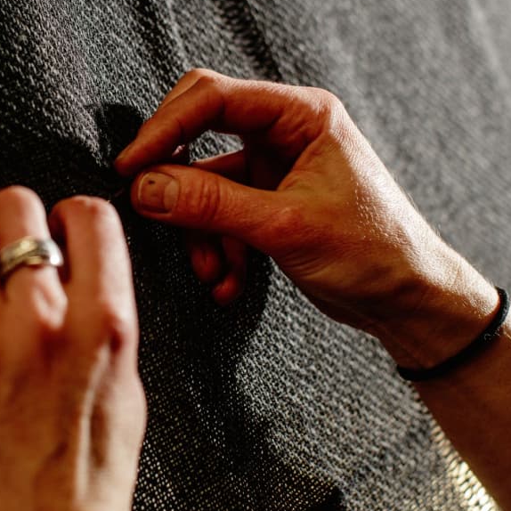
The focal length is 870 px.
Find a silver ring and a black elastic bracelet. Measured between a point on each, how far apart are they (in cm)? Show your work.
Silver ring: at (28, 255), depth ~ 28.5 cm
Black elastic bracelet: at (467, 349), depth ~ 38.9 cm
Offset across the image ~ 19.3 cm
Depth offset = 38.9 - 28.5 = 10.4 cm
Total distance = sqrt(offset across the image**2 + depth offset**2) = sqrt(19.3**2 + 10.4**2) = 21.9 cm
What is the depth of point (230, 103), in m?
0.355
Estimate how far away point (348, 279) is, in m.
0.358
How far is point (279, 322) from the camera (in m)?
0.406
